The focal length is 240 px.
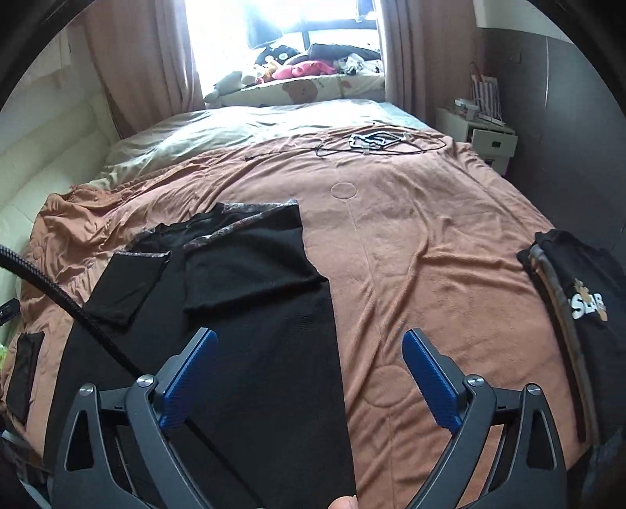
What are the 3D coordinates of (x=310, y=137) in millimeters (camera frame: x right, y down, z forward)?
(-8, -446, 764)

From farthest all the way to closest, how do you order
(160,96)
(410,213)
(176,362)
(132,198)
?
1. (160,96)
2. (132,198)
3. (410,213)
4. (176,362)

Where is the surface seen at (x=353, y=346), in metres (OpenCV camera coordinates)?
(0.049, 0.097, 0.284)

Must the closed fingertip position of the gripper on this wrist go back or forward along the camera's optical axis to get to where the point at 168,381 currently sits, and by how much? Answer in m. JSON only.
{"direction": "back", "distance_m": 0.060}

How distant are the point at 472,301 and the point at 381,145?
0.536 meters

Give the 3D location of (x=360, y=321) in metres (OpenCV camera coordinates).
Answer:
(0.062, 0.070, 0.306)

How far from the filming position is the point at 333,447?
201 mm

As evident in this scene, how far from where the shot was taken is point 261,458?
198 mm

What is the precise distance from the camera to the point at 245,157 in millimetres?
719

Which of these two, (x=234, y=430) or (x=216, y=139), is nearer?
(x=234, y=430)

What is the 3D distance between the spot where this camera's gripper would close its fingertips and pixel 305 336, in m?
0.178

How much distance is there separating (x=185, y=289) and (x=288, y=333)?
0.703ft

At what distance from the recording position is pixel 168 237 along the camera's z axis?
1.695 feet

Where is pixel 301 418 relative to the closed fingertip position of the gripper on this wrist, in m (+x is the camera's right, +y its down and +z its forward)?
(-0.014, 0.126, 0.098)

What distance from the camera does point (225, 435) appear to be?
0.217m

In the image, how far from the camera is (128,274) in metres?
0.443

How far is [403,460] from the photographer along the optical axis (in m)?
0.182

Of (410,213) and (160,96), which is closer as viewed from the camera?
(410,213)

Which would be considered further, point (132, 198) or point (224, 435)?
point (132, 198)

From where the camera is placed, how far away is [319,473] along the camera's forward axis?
0.594 ft

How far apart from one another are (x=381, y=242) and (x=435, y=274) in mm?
111

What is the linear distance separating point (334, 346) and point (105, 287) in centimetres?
54.0

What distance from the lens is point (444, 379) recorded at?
7.1 cm

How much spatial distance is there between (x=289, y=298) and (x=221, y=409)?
179 millimetres

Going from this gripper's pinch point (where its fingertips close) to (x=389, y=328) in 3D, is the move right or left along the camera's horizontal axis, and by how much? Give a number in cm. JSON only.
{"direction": "right", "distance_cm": 9.5}

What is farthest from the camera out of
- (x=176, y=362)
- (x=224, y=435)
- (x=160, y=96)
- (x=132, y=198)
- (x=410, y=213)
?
(x=160, y=96)

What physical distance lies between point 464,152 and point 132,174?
1.272 meters
